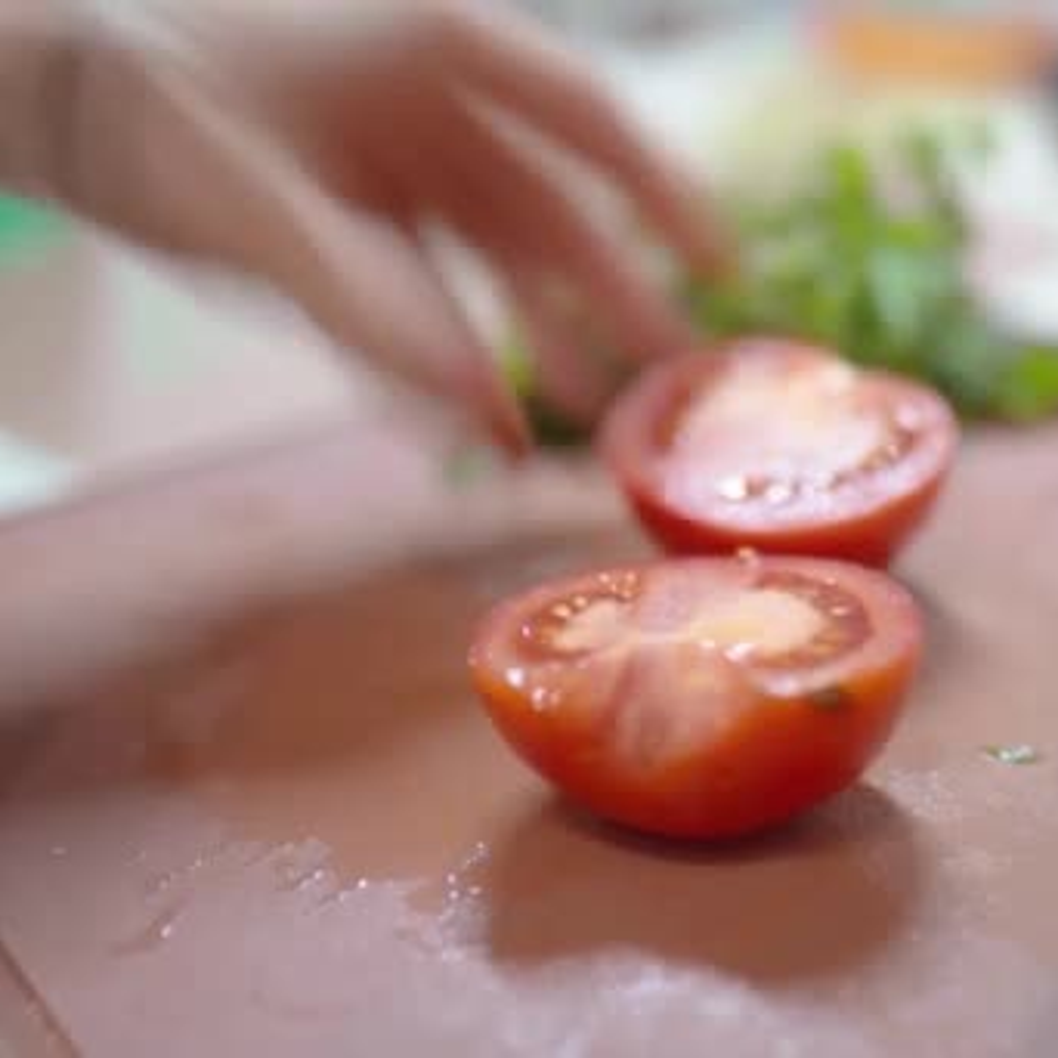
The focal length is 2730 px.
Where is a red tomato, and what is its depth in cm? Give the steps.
Location: (700, 685)
Endpoints: (484, 700), (914, 672)
Apparent size = sqrt((914 - 484)**2 + (700 - 672)**2) = 431 px
True size ~ 6.8 cm
Depth = focal length * true size / apparent size = 2730 * 6.8 / 431 = 43.1 cm
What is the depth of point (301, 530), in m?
0.56
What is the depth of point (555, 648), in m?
0.44
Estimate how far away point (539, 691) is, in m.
0.43
